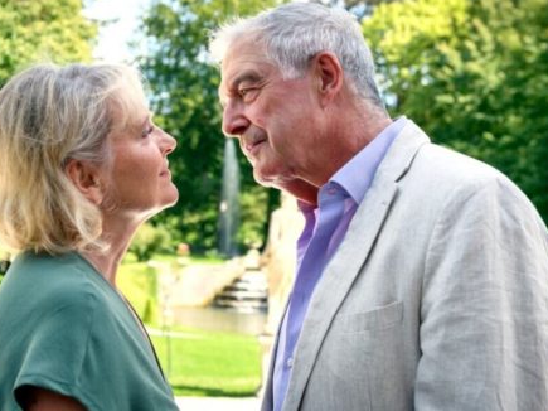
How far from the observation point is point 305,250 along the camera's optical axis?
2350 millimetres

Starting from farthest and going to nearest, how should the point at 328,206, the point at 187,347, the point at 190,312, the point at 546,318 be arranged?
the point at 190,312 → the point at 187,347 → the point at 328,206 → the point at 546,318

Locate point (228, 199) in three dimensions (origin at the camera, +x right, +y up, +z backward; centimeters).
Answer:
(-185, 23, -4061)

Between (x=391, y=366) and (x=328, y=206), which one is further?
(x=328, y=206)

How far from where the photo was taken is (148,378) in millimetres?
1923

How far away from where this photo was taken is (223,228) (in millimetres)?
41949

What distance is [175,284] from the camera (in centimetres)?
3061

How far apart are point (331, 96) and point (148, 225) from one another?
29954 millimetres

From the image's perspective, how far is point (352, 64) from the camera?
7.39 feet

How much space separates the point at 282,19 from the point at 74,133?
1.82 feet

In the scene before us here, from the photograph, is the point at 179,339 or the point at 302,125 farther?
the point at 179,339

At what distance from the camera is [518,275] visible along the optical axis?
1.82 m

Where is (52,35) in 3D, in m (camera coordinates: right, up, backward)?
(-4.22, 3.23, -18.79)

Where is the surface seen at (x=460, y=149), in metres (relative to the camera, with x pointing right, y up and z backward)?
(4.81, 1.45, -25.89)

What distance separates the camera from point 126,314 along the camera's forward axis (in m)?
1.98

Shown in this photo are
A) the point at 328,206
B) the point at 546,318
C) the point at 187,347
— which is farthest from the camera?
the point at 187,347

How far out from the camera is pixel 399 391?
6.21 ft

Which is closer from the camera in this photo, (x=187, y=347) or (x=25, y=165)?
(x=25, y=165)

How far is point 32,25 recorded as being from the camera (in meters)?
19.1

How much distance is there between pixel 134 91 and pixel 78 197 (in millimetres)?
271

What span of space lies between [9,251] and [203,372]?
1586 cm

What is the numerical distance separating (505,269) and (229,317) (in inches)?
1094

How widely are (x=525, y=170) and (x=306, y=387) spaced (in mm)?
22576
